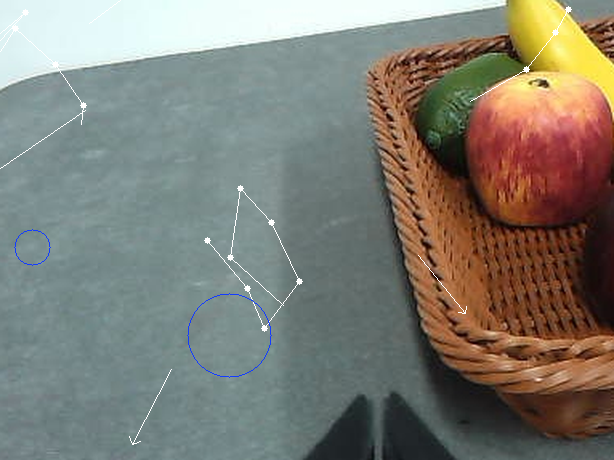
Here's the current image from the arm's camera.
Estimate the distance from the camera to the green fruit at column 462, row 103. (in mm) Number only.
378

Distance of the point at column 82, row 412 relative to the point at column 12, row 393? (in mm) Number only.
39

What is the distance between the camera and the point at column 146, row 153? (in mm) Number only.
530

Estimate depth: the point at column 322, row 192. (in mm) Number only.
440

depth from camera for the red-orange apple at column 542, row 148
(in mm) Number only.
313

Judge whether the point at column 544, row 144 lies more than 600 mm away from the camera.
nope

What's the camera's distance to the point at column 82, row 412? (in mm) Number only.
311

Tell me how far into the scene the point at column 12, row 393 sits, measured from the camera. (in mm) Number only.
329

